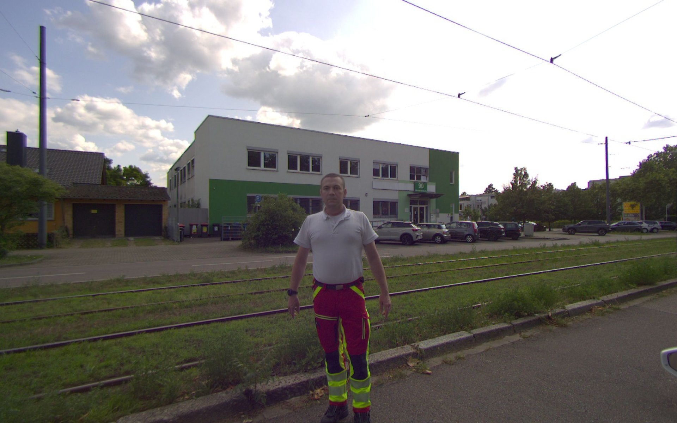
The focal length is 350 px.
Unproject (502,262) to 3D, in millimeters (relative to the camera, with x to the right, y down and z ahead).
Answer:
(5114, 1461, 10998)

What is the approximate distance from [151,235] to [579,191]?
55437 mm

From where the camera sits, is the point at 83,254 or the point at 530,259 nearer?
the point at 530,259

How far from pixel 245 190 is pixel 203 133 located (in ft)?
17.7

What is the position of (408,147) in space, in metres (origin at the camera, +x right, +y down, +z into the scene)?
(7.47, -7.11, 38.48)

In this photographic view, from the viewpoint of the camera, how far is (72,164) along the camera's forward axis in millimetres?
28388

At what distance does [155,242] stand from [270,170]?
11.7m

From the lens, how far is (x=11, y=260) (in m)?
12.5

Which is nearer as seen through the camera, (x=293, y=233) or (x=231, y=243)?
(x=293, y=233)

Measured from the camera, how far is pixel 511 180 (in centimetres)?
4382

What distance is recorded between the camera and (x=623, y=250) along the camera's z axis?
47.2 ft

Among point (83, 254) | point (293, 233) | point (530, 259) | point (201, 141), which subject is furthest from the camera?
point (201, 141)

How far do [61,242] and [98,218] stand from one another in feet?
16.0

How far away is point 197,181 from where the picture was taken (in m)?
30.7

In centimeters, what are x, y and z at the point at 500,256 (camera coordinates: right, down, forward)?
(585, 147, 1272)

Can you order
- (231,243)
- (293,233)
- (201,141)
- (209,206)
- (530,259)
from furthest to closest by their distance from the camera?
1. (201,141)
2. (209,206)
3. (231,243)
4. (530,259)
5. (293,233)

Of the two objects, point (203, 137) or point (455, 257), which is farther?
point (203, 137)

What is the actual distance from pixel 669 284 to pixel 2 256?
821 inches

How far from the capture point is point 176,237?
21815 mm

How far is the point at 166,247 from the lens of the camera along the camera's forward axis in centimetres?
1786

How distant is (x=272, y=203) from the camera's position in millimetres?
18000

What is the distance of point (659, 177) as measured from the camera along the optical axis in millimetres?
44670

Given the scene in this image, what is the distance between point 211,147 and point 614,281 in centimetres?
2637
